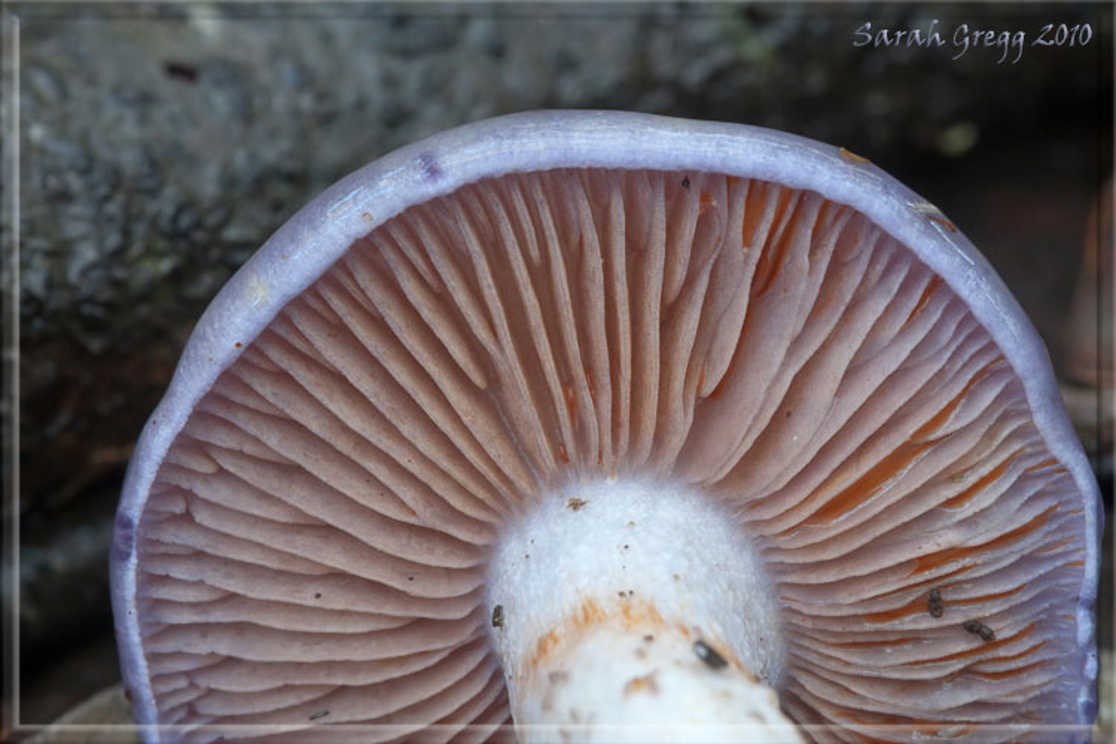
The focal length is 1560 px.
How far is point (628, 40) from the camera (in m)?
0.146
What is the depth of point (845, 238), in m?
0.101
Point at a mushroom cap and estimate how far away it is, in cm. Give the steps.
Location: (789, 536)
Opposite edges: (149, 424), (1094, 484)
Span in pixels = √((1094 − 149)² + (484 − 424)²) = 947 px
Actual span ≈ 6.6 cm
Depth = focal length × actual span / span in pixels = 1560 × 6.6 / 947 = 10.9 cm
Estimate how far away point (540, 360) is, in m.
0.106
